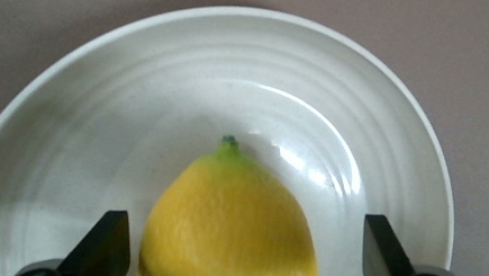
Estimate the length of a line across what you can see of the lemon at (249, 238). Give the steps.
True size ≈ 5.7 cm
Opposite edges: (142, 238), (310, 238)
Size in the image = 310 - 142 = 168 px
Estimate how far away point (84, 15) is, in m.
0.17
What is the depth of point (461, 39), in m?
0.21
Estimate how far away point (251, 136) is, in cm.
18.4
